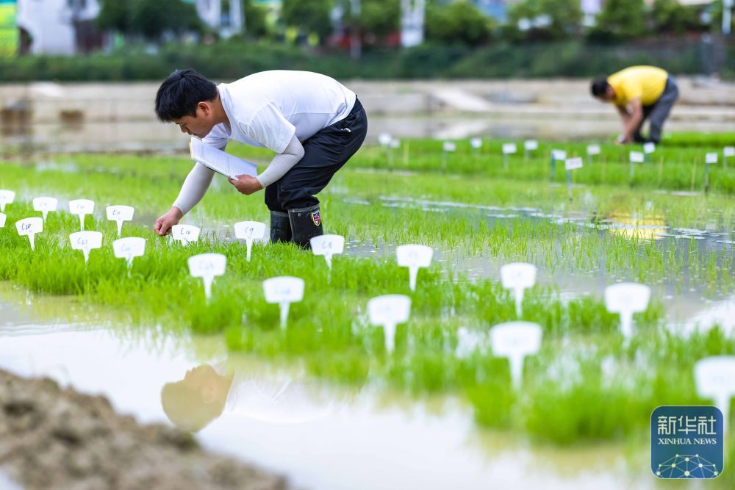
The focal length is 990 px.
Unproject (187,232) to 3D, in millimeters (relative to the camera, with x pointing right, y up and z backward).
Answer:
(-878, 61, -4816)

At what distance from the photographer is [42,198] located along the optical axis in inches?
220

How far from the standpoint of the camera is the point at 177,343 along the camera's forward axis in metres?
3.50

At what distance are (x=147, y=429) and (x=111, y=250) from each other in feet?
8.36

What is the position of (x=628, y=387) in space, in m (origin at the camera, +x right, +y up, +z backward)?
(0.72, -0.39, -2.74)

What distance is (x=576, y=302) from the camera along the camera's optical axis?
145 inches

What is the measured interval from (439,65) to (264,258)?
35.5 meters

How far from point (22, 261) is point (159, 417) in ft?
7.40

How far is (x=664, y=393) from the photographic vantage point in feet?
8.54

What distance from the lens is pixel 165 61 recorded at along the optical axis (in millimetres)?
32219

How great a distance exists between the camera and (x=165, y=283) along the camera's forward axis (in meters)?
4.18

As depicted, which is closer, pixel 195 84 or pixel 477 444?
pixel 477 444

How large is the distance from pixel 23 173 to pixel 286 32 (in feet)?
126

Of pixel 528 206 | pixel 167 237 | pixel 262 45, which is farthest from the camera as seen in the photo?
pixel 262 45

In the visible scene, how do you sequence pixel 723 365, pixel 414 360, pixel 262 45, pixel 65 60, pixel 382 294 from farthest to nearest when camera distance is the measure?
pixel 262 45
pixel 65 60
pixel 382 294
pixel 414 360
pixel 723 365

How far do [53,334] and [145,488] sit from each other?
170 centimetres

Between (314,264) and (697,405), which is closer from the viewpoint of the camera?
(697,405)

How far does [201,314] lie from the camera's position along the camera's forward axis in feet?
11.8

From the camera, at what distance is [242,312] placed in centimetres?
366

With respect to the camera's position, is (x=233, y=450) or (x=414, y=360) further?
(x=414, y=360)

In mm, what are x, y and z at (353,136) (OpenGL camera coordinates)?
(-67, 540, -4910)

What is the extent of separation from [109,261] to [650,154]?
6784mm

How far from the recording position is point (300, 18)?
141 ft
